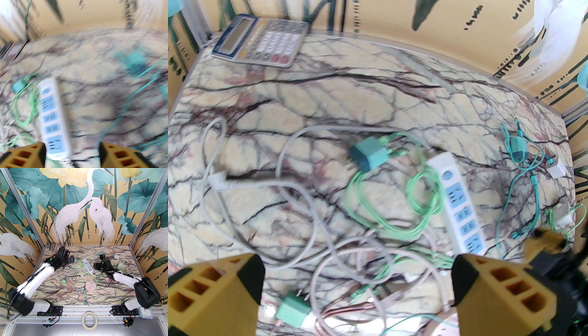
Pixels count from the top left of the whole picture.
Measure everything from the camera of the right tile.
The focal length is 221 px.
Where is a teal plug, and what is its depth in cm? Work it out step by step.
Location: (369, 157)
Opposite edges: (354, 162), (384, 145)
Size in pixels = √((384 - 354)² + (162 - 145)²) = 34 px
True size ≈ 5.0 cm
Distance from the camera = focal length · true size / size in pixels = 221 · 5.0 / 34 = 32.5 cm
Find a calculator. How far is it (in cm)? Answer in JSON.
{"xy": [261, 41], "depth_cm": 35.1}
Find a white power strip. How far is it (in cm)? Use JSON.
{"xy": [461, 210], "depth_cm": 30.7}
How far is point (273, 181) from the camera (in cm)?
29.6
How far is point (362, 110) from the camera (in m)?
0.358
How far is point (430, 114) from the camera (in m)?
0.377
